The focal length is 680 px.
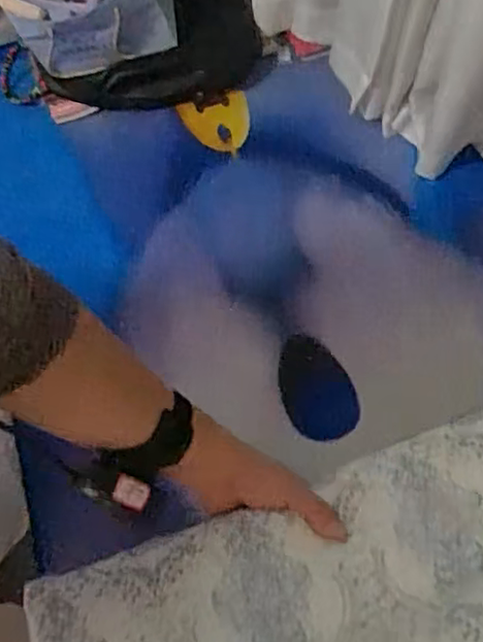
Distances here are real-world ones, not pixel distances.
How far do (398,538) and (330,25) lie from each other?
0.763 meters

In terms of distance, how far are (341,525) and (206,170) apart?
0.587 m

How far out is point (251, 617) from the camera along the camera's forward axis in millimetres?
509

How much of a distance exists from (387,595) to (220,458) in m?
0.168

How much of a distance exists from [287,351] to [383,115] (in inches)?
14.87

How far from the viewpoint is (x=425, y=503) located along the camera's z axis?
0.555 metres

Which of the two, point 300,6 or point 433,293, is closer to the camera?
point 433,293

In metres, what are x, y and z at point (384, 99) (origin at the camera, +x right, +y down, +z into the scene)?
(0.205, -0.318, 0.958)

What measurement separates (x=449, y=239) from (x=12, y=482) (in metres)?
0.595

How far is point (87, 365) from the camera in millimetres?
494

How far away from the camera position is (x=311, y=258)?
90.4 cm

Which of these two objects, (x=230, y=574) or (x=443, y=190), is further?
(x=443, y=190)

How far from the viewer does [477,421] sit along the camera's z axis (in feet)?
1.951

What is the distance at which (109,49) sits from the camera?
0.938 meters

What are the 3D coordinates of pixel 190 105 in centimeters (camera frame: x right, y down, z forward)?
(-7.6, -32.2, 100.3)

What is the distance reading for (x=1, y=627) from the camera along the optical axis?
86.7cm

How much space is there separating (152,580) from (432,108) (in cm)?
70.6

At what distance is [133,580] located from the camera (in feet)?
1.729

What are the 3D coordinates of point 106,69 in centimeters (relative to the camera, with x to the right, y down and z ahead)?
(-19.5, -36.5, 97.5)

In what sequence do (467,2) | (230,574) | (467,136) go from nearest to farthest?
(230,574) < (467,2) < (467,136)

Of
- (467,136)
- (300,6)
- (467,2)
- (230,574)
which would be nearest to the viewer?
(230,574)

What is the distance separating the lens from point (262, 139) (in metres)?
1.032

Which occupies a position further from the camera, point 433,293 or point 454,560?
point 433,293
